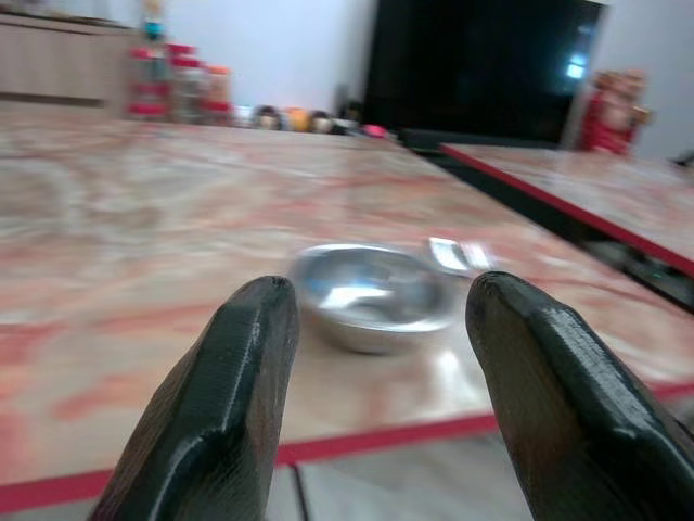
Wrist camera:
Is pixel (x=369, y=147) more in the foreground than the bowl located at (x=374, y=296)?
No
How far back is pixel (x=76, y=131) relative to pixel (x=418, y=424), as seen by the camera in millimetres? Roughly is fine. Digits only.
623
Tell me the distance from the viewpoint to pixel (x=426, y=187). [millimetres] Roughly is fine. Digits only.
827
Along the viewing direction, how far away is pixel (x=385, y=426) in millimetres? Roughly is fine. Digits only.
253
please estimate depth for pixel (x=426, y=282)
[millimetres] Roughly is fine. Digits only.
345
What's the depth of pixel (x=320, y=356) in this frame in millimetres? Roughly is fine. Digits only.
301
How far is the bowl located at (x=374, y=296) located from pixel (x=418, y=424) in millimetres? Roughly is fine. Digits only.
118
